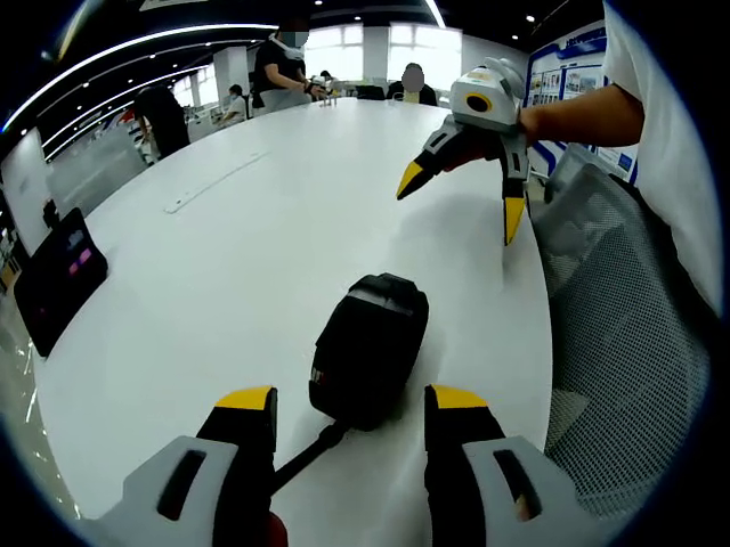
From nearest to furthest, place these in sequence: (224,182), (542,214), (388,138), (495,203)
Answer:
1. (542,214)
2. (495,203)
3. (224,182)
4. (388,138)

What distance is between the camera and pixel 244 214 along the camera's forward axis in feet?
1.06

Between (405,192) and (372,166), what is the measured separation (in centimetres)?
20.4

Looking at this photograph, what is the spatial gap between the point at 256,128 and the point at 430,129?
701mm

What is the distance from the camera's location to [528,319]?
20.3 centimetres

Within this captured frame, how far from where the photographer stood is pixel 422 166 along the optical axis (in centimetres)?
25.1

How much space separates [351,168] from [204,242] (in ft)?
0.98

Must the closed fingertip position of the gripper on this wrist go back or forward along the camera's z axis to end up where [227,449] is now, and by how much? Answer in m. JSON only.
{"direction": "back", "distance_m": 0.062}

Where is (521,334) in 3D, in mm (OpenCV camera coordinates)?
(159, 56, 192)

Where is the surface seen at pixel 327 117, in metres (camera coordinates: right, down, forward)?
(-0.128, -0.669, 0.850)

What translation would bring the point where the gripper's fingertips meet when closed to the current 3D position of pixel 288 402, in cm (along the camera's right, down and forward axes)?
(-5.6, 3.5, 4.2)

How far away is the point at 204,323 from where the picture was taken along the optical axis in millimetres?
199

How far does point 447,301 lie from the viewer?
0.22m

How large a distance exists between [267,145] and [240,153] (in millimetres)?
82

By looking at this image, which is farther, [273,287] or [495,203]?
[495,203]

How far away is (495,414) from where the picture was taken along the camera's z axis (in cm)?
14.6

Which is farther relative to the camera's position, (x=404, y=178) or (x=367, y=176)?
(x=367, y=176)

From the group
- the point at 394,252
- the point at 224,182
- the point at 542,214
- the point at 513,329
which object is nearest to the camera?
the point at 513,329

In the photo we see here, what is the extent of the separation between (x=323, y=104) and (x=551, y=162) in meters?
2.62

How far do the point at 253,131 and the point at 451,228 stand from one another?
0.86 metres

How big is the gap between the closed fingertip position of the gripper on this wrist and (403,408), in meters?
0.06

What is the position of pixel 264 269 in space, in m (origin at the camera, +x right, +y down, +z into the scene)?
(-0.102, -0.009, 0.247)

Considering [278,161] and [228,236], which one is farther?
[278,161]

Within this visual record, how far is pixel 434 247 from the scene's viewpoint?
0.27 m

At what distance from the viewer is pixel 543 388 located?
0.15 meters

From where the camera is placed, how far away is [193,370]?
166mm

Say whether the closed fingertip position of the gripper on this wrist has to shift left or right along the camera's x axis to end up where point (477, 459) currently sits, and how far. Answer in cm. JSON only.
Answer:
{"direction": "right", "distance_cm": 3.3}
